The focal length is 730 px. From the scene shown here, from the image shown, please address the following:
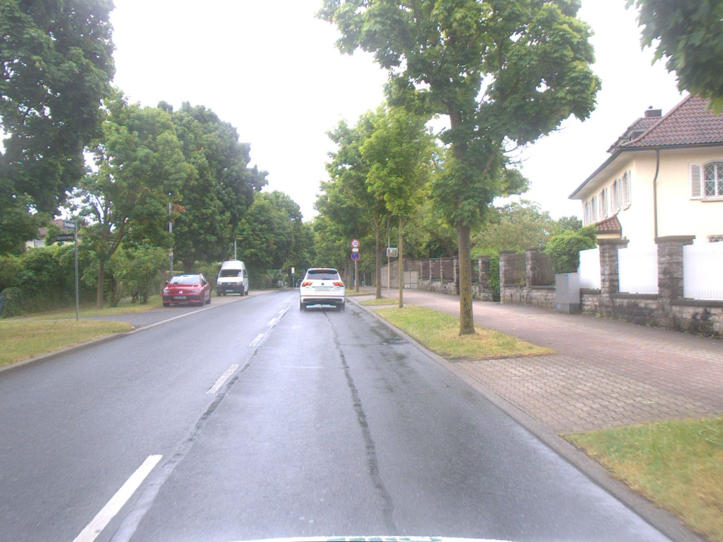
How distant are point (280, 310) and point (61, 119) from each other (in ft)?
31.9

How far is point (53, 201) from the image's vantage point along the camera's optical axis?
59.2 feet

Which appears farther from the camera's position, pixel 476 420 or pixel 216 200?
pixel 216 200

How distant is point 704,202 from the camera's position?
3268cm

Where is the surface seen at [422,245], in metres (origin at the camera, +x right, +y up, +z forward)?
(4.71, 1.86, 56.59)

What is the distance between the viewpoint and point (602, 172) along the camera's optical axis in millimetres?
39776

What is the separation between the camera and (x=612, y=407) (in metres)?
7.56

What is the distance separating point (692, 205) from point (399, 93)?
22.0 metres

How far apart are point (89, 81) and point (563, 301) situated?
13999 millimetres

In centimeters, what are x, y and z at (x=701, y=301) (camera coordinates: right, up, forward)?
(671, -57, 1453)

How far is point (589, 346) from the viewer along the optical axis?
40.8 ft

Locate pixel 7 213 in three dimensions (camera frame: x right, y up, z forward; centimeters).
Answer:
(-759, 118, 1549)

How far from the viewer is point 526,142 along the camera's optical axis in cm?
1472

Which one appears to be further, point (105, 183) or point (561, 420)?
point (105, 183)

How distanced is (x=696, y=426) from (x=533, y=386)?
282 cm

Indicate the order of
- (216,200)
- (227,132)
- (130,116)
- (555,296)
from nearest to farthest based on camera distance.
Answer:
(555,296), (130,116), (216,200), (227,132)

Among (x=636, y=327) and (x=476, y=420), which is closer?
(x=476, y=420)

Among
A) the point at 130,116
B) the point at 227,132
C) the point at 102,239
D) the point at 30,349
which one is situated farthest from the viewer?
the point at 227,132

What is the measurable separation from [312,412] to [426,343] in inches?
274

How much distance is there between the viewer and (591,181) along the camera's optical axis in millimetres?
43096

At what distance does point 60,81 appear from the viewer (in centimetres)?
1656

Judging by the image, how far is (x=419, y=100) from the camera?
51.7 feet

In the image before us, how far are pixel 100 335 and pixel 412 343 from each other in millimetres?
6585
